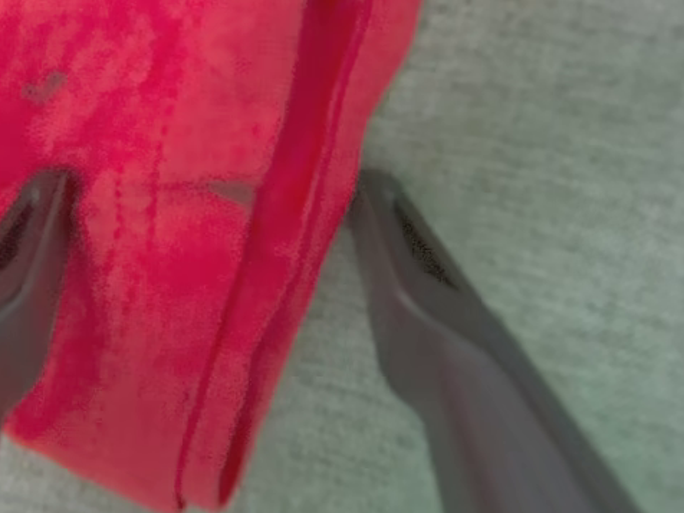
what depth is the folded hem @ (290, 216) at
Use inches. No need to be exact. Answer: about 4in
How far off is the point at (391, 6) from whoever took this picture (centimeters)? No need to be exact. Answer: about 9cm
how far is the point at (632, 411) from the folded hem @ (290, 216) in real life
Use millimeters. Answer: about 52mm
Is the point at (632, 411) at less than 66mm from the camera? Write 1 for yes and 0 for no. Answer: 0
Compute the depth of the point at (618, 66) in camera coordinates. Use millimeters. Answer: about 92mm
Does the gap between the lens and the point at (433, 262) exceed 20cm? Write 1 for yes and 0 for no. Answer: 0
